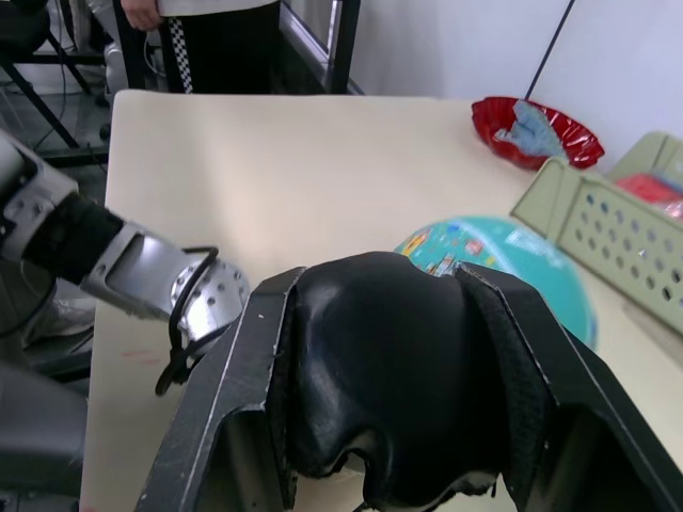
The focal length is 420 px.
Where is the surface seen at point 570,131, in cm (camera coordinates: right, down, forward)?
(40.9, -21.4, 74.6)

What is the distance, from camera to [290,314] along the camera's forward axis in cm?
7.6

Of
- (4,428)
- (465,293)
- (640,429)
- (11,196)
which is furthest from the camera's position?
(4,428)

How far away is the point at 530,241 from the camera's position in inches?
11.21

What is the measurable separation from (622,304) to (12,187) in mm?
583

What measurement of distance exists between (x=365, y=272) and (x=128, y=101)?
737 mm

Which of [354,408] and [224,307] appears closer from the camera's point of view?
[354,408]

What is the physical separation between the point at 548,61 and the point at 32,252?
38.22 inches

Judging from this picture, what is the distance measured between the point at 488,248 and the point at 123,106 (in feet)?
2.084

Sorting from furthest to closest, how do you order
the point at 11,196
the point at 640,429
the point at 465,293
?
the point at 11,196 → the point at 465,293 → the point at 640,429

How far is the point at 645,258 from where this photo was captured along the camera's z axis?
439 millimetres

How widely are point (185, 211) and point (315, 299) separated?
0.465 meters

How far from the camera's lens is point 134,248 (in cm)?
30.5

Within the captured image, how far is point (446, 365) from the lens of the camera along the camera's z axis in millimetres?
70

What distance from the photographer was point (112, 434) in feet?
1.015

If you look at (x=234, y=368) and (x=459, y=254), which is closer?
(x=234, y=368)

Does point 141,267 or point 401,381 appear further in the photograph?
point 141,267

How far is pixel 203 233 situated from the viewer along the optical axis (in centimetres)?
47.7

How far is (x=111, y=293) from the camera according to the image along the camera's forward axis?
296 millimetres

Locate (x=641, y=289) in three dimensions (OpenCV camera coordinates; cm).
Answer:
(32.5, 4.3, 45.0)

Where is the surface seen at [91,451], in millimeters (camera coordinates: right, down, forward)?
(-183, 147, 299)

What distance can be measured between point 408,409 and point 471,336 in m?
0.018

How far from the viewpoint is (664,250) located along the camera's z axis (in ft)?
1.387
